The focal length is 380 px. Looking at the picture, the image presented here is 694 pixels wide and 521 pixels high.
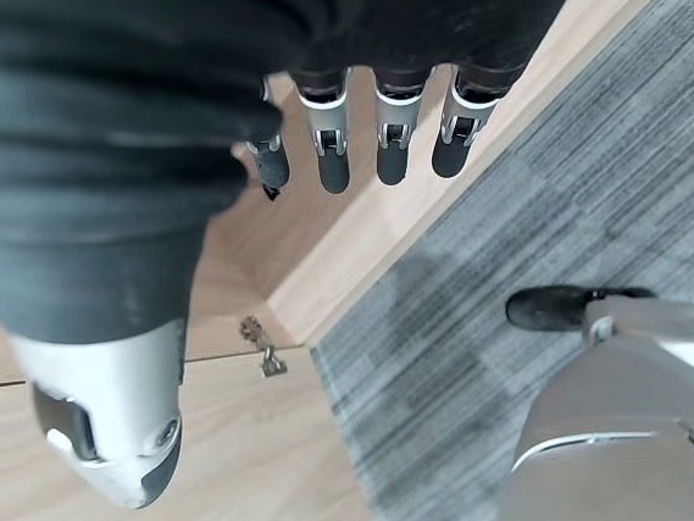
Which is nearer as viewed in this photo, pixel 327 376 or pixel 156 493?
pixel 156 493

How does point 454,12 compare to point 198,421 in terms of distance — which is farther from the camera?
point 198,421

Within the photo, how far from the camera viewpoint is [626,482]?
0.580ft

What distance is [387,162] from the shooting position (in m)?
0.182

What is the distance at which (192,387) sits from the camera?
41.8 cm

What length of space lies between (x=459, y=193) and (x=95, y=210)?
24.74 inches

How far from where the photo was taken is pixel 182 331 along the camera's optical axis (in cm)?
6.1

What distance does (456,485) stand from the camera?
60.9cm

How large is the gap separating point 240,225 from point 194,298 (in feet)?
0.813

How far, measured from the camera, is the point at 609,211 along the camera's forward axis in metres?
0.569

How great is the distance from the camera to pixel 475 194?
25.20 inches

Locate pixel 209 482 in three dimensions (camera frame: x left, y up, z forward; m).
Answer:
(0.139, -0.225, 0.377)

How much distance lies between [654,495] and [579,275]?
1.518 ft

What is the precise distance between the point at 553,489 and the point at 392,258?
466 millimetres

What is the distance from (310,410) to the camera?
594 millimetres

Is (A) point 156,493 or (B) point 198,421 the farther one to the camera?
(B) point 198,421

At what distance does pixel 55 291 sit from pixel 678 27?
2.554 feet

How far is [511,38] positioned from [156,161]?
7.2 centimetres

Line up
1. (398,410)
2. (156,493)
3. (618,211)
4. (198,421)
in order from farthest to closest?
(398,410)
(618,211)
(198,421)
(156,493)

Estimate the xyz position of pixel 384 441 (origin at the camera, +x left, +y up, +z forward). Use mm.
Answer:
(-64, -308, 658)

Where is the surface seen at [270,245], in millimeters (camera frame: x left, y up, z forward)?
(142, 27, 700)

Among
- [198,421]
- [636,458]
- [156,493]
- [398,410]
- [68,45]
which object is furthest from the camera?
[398,410]

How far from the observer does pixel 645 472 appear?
6.95 inches
